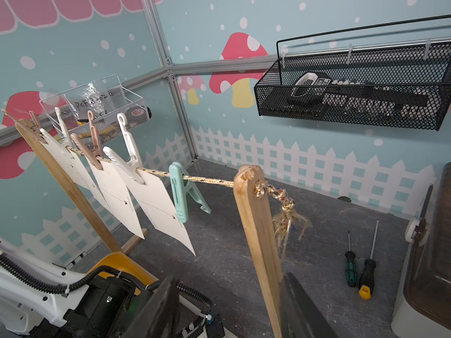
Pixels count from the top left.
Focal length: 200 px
Relative to the gripper, how far over to the left or right is the teal clothespin @ (x=180, y=192), in cm? Tell me briefly.
Best guess: 4.6cm to the left.
Distance from the jaw tips to the teal clothespin @ (x=180, y=192) along the approach axis, in cm? Tell me briefly.
That'd be 10.7cm.
